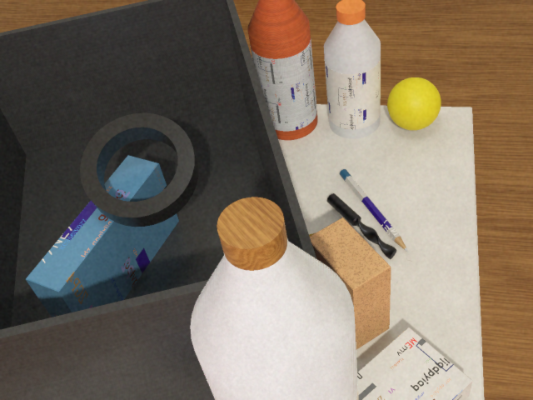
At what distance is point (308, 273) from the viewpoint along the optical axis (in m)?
0.310

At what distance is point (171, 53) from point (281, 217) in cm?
51.6

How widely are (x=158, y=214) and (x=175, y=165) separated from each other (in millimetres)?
200

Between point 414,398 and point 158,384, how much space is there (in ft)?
0.671

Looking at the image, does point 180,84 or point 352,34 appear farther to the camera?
point 180,84

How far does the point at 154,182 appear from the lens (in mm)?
643

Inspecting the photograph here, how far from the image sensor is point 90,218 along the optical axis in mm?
602

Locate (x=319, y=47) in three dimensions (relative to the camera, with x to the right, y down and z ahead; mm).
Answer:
(178, -511, 2160)

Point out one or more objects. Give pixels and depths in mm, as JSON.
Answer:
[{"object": "pencil", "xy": [372, 208], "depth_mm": 678}]

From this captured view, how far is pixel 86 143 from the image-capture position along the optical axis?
0.818 metres

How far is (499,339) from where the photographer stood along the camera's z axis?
1.369 m

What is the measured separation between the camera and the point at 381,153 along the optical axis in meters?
0.743

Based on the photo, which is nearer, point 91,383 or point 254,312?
point 254,312

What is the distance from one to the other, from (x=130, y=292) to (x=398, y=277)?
0.269 m

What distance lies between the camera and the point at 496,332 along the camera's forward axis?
138.0cm

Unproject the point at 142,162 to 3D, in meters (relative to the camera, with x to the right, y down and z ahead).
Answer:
(-0.124, -0.038, 0.645)

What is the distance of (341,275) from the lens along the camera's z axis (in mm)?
519
